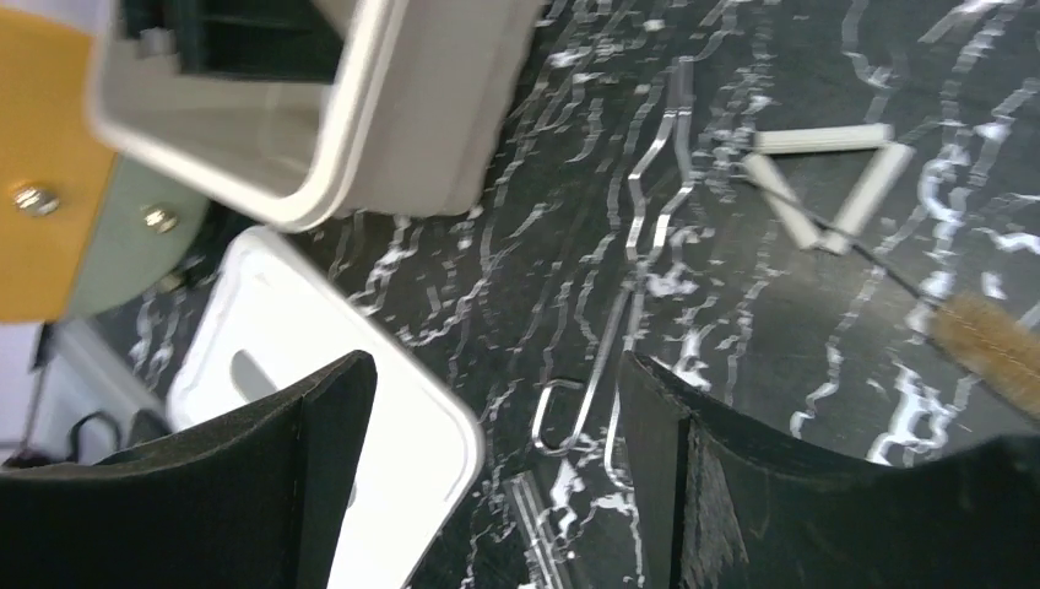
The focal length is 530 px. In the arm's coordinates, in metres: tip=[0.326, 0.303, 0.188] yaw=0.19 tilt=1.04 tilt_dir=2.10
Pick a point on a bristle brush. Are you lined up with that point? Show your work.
Bristle brush: pixel (976, 331)
Going straight down, the gripper lands at: (656, 350)
Gap right in the picture ≈ 0.141 m
Gap up in the picture ≈ 0.008 m
Picture right, in the arm's axes = (cos(yaw), sin(yaw)) = (cos(0.19), sin(0.19)) = (0.982, 0.189)
Picture up, in the arm's axes = (-sin(yaw), cos(yaw)) = (-0.189, 0.982)
Move = gap right × picture right + gap up × picture up = 0.141 × (0.982, 0.189) + 0.008 × (-0.189, 0.982) = (0.137, 0.035) m
Target = tip + move = (0.326, 0.303) + (0.137, 0.035) = (0.463, 0.338) m
Length of the move = √(0.137² + 0.035²) = 0.141 m
Lined up (within 0.02 m)? 0.141 ≥ 0.02, so no
